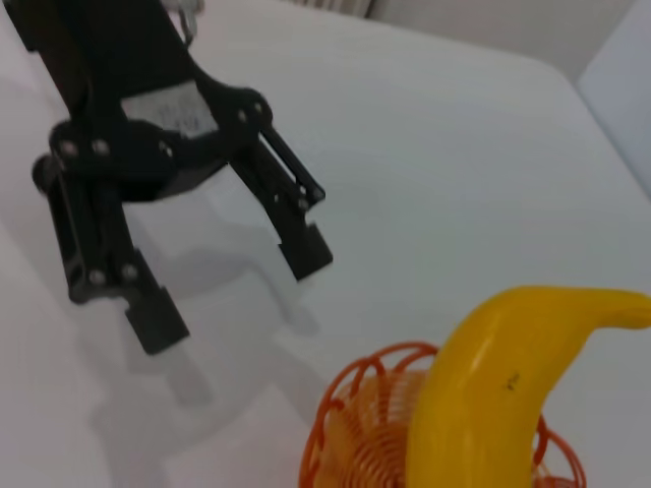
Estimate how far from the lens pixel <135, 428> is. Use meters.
Approximately 0.255 meters.
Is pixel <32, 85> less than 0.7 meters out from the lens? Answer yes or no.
Yes.
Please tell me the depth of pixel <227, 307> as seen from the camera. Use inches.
Approximately 12.1 inches.
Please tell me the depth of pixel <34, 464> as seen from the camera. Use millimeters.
Approximately 235 millimeters.
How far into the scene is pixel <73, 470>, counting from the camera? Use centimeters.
Approximately 23.7 centimeters.
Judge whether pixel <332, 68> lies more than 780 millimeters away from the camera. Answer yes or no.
No.
